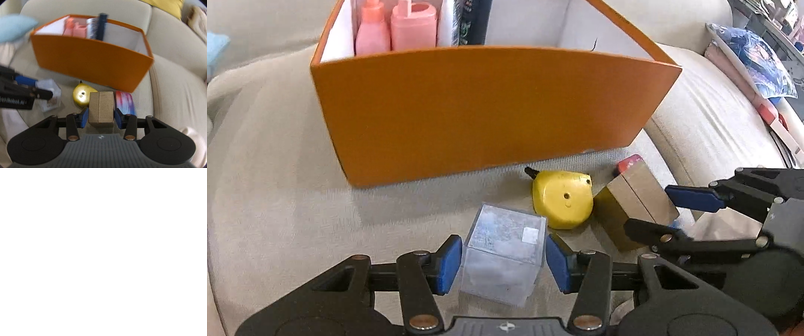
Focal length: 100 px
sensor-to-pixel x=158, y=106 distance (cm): 24.9
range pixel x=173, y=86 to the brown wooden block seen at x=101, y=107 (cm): 32.1
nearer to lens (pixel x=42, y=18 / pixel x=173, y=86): pixel x=173, y=86
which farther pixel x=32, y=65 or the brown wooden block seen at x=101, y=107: pixel x=32, y=65
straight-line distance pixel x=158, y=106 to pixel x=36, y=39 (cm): 37.8
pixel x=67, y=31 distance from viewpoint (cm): 30.8
